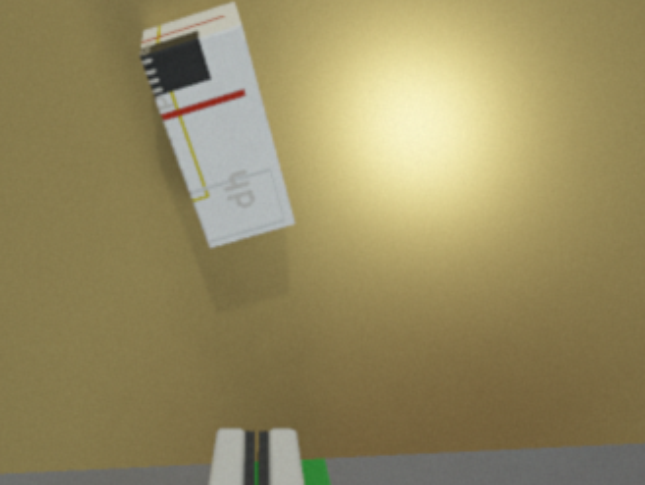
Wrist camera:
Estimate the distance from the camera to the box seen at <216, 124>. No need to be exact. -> 25 cm
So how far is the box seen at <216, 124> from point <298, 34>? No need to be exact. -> 6 cm
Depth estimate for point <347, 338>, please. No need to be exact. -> 36 cm
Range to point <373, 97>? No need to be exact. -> 30 cm
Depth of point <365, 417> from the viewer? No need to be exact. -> 40 cm
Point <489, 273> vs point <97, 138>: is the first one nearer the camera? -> no
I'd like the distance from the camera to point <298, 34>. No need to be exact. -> 28 cm
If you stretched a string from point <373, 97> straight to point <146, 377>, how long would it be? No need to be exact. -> 19 cm
